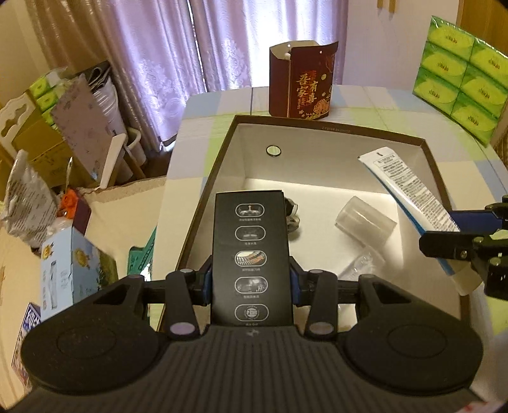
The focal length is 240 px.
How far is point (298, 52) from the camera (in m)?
0.294
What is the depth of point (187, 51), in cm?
107.9
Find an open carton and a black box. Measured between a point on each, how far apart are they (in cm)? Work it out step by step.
Open carton: at (427, 149), depth: about 22.6 cm
Black box: at (252, 257), depth: about 11.9 cm
Offset in the image plane: about 23.3 cm
Depth offset = 22.6 - 11.9 = 10.7 cm
Straight-line distance = sqrt(offset in the image plane^2 + depth offset^2) = sqrt(23.3^2 + 10.7^2) = 25.6 cm
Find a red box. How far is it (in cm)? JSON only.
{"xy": [301, 84], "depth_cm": 34.7}
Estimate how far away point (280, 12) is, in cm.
95.5
